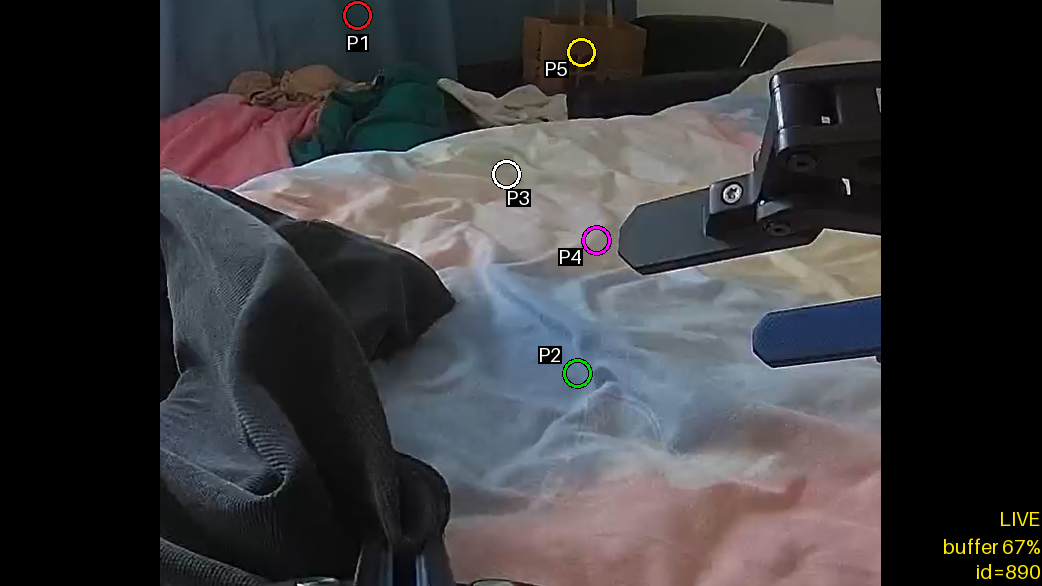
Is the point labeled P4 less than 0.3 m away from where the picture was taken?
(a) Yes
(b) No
b
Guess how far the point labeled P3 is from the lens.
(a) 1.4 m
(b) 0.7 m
b
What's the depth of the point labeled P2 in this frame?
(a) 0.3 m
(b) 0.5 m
a
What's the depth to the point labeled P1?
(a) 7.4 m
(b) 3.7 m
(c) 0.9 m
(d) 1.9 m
d
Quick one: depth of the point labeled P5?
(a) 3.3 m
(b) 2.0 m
b
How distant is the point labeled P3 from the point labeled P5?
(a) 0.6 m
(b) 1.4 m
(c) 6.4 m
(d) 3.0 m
b
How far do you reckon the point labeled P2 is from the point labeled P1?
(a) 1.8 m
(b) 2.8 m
a
